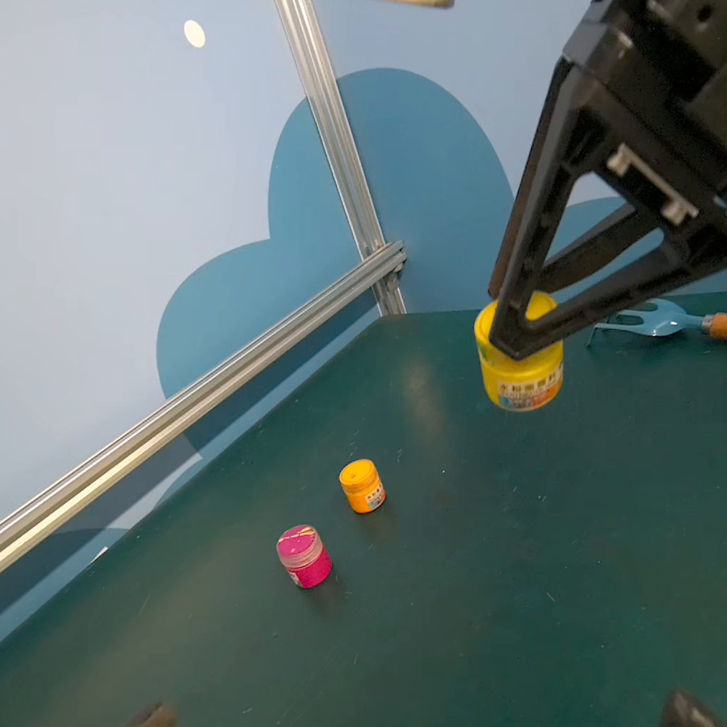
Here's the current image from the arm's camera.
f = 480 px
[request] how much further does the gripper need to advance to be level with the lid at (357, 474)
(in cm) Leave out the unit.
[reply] 28.7
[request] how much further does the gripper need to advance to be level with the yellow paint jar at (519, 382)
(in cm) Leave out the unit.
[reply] 11.7
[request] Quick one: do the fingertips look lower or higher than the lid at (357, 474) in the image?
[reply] lower
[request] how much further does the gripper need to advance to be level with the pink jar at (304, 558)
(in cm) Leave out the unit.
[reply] 21.4
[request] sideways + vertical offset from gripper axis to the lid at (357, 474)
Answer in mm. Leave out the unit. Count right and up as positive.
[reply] -46, -126
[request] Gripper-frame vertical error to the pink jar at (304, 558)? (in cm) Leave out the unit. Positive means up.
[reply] -14.8
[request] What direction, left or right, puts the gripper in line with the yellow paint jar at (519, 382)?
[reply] right
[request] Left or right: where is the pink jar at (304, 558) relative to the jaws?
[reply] left
